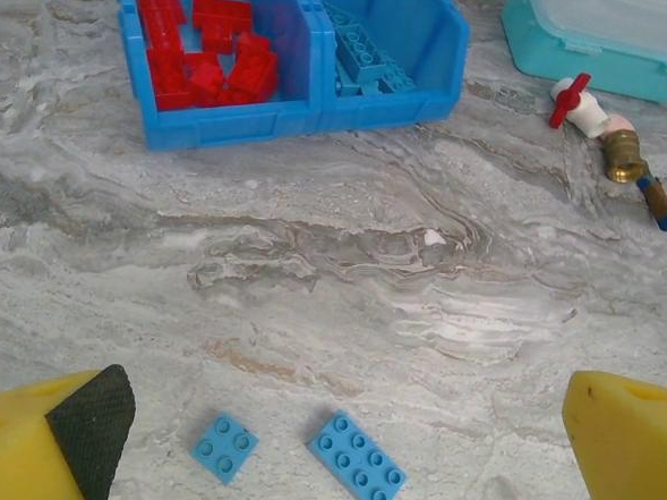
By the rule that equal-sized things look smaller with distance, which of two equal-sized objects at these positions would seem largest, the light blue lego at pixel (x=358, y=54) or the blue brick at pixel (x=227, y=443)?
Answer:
the blue brick
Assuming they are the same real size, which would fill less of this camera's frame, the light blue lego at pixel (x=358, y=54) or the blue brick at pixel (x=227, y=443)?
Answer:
the light blue lego
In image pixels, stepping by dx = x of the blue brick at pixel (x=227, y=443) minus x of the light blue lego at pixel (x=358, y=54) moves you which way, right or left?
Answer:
left
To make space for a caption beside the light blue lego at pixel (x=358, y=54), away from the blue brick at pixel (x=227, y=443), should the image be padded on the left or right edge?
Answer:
right
